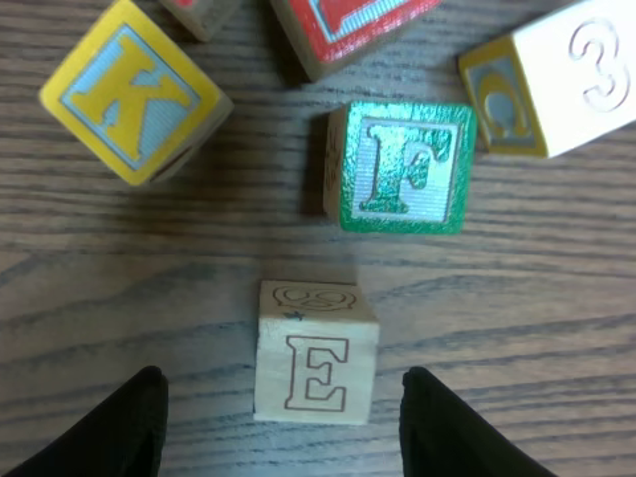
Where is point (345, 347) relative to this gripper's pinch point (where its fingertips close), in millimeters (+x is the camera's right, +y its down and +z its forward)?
(16, -7, 12)

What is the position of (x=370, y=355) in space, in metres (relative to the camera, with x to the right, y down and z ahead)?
(0.013, 0.029, 0.108)

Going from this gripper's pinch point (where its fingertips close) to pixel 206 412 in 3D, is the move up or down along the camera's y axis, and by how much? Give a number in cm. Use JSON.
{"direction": "down", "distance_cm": 2.4}

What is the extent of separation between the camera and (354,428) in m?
0.146

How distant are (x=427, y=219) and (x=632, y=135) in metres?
0.080

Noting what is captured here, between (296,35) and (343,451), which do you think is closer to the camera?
(296,35)

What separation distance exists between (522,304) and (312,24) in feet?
0.351

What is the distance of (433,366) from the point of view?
144 millimetres

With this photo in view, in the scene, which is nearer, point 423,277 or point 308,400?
point 308,400

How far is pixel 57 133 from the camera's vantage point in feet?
0.385

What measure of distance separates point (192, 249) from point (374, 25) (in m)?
0.078

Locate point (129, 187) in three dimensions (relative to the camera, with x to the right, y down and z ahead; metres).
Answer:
(-0.056, -0.015, 0.123)

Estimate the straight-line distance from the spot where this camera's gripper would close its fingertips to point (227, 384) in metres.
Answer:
0.050

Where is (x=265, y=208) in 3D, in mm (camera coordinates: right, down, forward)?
(-16, -9, 128)

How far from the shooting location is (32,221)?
0.122 m

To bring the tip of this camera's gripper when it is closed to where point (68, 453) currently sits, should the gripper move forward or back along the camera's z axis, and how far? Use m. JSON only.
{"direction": "back", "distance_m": 0.037}

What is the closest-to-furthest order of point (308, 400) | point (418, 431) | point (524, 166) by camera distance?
point (418, 431)
point (308, 400)
point (524, 166)

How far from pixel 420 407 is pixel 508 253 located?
7.5 cm

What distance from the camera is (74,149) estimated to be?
11.9cm

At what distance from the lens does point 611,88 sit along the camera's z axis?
0.100m

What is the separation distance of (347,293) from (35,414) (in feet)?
0.366

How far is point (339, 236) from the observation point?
5.21 inches

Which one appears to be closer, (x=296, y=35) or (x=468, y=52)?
(x=296, y=35)

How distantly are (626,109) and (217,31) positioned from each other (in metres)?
0.101

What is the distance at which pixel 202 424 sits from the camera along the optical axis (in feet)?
0.462

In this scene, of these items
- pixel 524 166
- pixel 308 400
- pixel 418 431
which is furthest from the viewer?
pixel 524 166

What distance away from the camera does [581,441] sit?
15.6 centimetres
